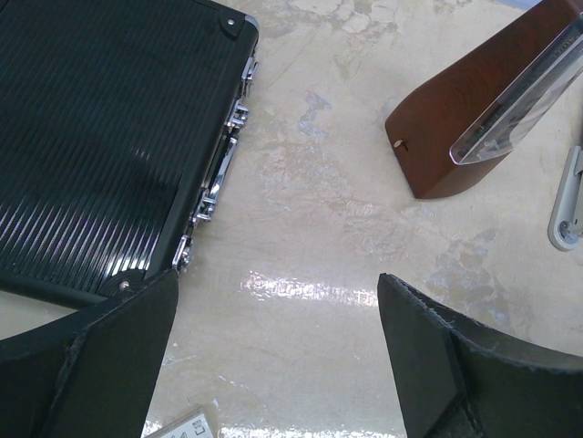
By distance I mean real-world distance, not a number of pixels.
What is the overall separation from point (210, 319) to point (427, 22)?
18.42 inches

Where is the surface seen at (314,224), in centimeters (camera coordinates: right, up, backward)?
(1.7, -0.3, -35.8)

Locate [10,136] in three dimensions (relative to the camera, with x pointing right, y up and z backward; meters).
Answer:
(-0.210, 0.062, -0.257)

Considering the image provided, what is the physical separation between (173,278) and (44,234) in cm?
16.4

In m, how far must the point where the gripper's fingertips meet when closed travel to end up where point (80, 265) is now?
0.17

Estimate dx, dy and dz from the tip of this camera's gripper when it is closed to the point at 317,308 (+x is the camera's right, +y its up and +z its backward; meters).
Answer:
(0.027, -0.057, -0.186)

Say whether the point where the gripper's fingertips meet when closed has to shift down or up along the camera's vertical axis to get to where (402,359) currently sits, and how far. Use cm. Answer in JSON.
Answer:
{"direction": "down", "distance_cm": 2.1}

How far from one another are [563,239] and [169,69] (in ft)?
1.52

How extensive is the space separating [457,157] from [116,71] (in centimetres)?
31.0

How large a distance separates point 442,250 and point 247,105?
26.1cm

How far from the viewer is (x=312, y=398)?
0.31 metres

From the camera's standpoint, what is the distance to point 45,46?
0.28 metres

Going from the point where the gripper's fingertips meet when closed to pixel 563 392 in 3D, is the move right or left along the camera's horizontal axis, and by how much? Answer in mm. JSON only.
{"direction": "right", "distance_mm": 45}

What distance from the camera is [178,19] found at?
317 millimetres

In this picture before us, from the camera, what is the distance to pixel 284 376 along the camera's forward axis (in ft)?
1.02

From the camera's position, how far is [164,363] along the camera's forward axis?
11.52 inches

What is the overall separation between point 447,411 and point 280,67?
39.1 centimetres

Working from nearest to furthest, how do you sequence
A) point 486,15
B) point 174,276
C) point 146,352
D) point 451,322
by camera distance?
point 451,322 < point 146,352 < point 174,276 < point 486,15

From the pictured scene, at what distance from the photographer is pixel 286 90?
0.40 m

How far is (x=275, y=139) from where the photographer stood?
0.38 metres

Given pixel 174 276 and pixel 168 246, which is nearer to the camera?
pixel 174 276

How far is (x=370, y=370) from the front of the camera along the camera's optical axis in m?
0.33

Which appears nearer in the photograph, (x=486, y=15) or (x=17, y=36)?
(x=17, y=36)

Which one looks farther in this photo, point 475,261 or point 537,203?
point 537,203

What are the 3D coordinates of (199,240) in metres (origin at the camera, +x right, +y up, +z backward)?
(-0.090, -0.017, -0.328)

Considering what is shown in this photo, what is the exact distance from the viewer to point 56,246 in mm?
244

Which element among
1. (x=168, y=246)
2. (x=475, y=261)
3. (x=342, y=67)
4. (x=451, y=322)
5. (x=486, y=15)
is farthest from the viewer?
(x=486, y=15)
